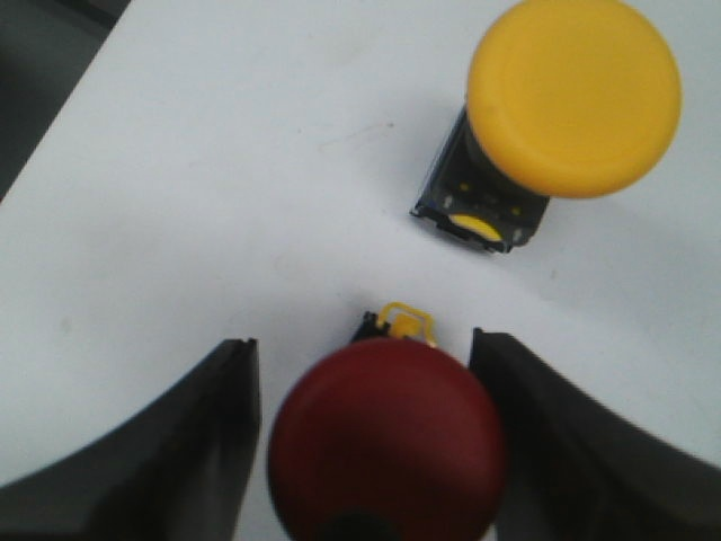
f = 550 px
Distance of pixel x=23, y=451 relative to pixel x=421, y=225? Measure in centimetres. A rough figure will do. 13
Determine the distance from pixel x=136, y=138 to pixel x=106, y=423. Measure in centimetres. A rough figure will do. 8
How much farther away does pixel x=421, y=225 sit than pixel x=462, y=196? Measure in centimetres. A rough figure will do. 4
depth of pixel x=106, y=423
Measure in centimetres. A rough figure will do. 16
